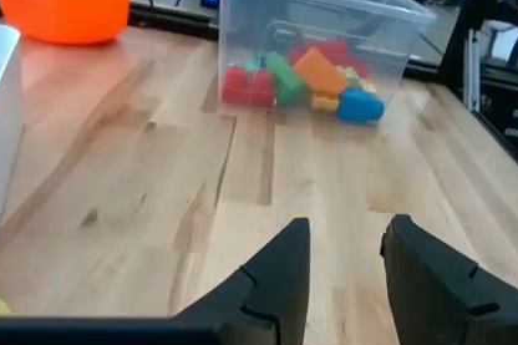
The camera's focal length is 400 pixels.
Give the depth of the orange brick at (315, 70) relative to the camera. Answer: 47.4 cm
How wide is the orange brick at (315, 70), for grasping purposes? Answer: 3.8 cm
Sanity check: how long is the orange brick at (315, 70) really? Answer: 6.5 cm
